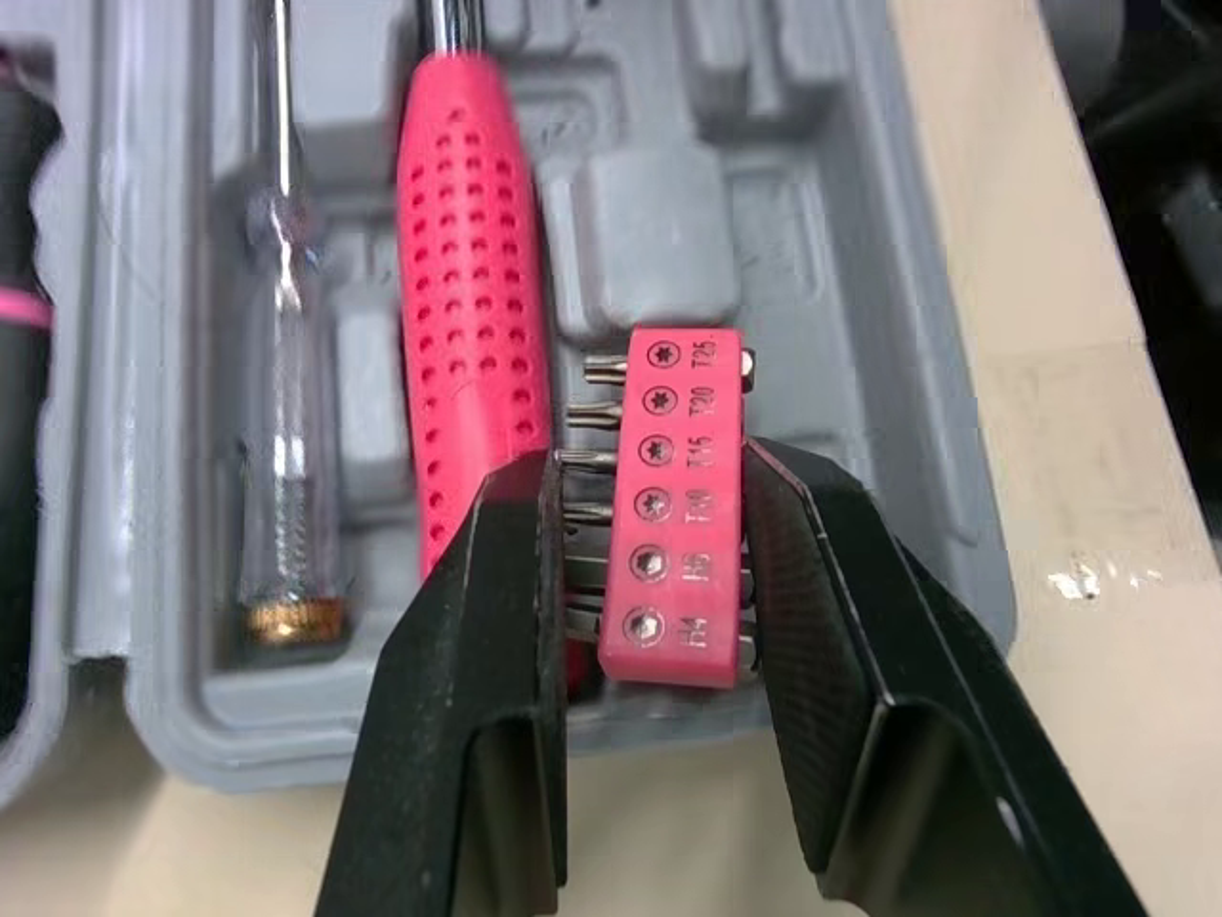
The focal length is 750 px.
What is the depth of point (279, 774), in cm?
9.2
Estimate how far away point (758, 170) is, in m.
0.128
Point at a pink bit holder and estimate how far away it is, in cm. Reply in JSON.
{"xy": [674, 516], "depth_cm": 9.2}
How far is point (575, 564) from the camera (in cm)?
9.9
